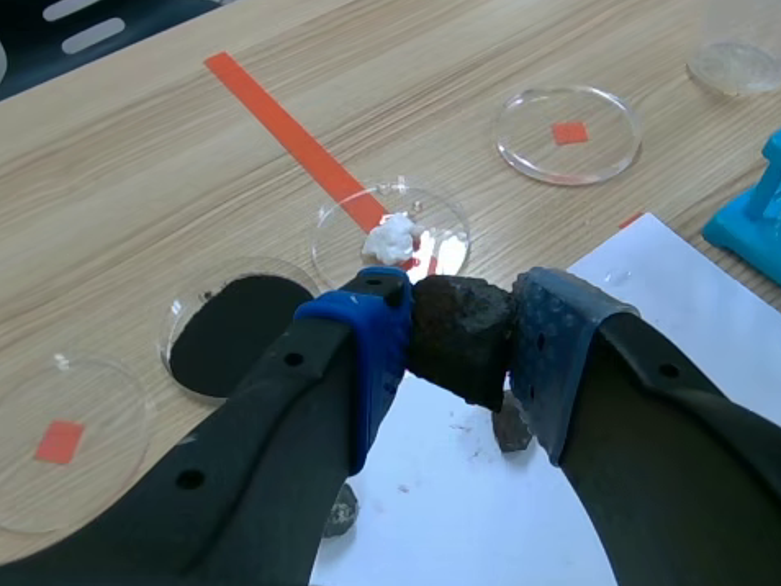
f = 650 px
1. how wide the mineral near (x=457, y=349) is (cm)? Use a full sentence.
The estimated width of the mineral near (x=457, y=349) is 2.3 centimetres.
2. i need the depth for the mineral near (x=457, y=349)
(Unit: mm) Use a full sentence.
The depth of the mineral near (x=457, y=349) is 145 millimetres.
